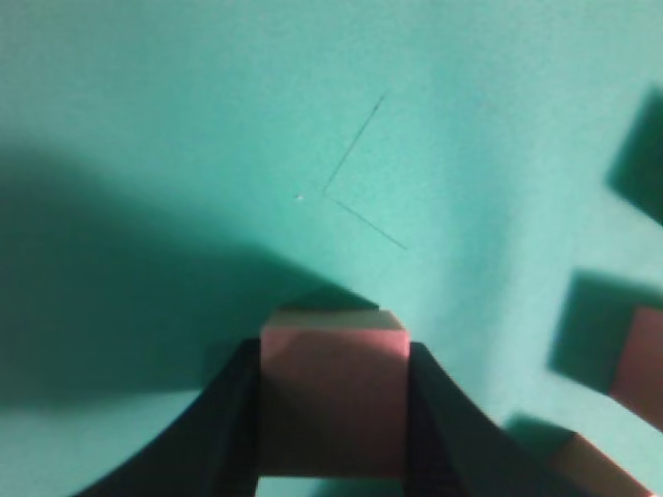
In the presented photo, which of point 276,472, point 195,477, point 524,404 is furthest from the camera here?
point 524,404

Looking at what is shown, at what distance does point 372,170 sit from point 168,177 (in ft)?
0.164

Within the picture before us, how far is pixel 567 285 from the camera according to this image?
144 mm

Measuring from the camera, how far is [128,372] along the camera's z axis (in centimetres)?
12.6

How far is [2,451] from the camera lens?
124 mm

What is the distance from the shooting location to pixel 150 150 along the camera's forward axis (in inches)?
4.71

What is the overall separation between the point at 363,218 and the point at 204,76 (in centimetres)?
5.2

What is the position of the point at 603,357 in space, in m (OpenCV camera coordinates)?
(0.079, 0.038, 0.150)

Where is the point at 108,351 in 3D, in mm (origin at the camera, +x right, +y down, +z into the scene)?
(-55, 30, 125)

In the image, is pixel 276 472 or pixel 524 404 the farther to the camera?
pixel 524 404

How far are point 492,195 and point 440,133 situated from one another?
0.022 metres

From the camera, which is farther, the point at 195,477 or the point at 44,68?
the point at 44,68

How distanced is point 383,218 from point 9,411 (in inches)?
4.05

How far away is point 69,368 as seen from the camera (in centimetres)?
12.4

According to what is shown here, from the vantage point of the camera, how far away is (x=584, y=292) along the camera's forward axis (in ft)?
0.478

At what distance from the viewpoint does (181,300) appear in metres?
0.126

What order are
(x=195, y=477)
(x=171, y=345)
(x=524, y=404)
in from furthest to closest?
1. (x=524, y=404)
2. (x=171, y=345)
3. (x=195, y=477)

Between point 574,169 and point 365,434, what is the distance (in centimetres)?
9.0

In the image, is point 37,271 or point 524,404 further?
point 524,404

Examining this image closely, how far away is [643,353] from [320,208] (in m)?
0.100

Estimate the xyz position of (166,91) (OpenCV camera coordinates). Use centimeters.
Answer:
(-3.9, -3.2, 11.8)

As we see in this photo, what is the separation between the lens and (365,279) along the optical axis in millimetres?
133

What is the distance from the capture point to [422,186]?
13.2 centimetres
